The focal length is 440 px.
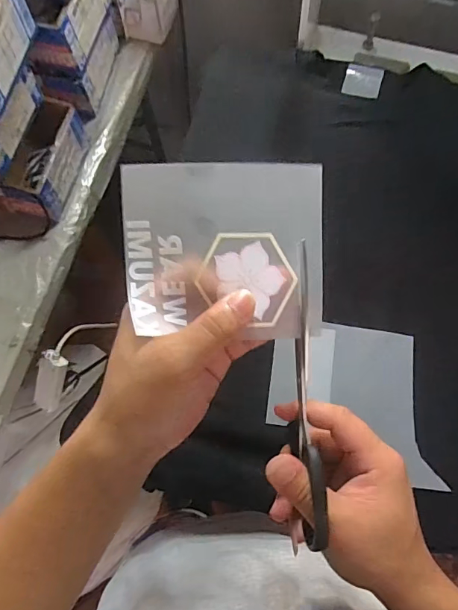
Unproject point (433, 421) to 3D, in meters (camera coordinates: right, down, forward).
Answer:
(0.220, 0.126, 0.446)

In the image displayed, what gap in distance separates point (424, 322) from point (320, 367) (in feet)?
0.43

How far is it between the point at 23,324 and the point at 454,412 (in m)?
0.59

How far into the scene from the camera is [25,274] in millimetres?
690

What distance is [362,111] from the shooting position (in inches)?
24.92

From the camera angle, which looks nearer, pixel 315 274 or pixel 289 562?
pixel 315 274

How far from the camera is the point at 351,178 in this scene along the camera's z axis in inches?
23.09

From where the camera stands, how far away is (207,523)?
61.1 centimetres

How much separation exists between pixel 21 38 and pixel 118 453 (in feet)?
1.87

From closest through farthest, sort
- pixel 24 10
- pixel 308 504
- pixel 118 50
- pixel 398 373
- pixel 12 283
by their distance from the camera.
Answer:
1. pixel 308 504
2. pixel 398 373
3. pixel 24 10
4. pixel 12 283
5. pixel 118 50

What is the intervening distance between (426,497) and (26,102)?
72.5 cm

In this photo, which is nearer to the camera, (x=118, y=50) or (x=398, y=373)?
(x=398, y=373)

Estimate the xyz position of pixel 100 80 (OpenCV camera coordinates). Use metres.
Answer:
(-0.211, -0.369, 0.777)

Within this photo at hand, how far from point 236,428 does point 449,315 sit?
274mm

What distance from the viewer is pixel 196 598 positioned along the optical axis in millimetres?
309

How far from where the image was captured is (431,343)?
0.48 metres

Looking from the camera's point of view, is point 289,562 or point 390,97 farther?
point 390,97

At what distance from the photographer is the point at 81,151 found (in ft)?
2.45

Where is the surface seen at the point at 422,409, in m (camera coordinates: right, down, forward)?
(0.211, 0.114, 0.453)

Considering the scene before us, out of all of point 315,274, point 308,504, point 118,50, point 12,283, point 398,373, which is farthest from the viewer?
point 118,50

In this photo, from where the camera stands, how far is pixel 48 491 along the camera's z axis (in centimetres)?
25.2

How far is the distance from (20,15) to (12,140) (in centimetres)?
14.7

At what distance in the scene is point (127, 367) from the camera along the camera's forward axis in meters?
0.24
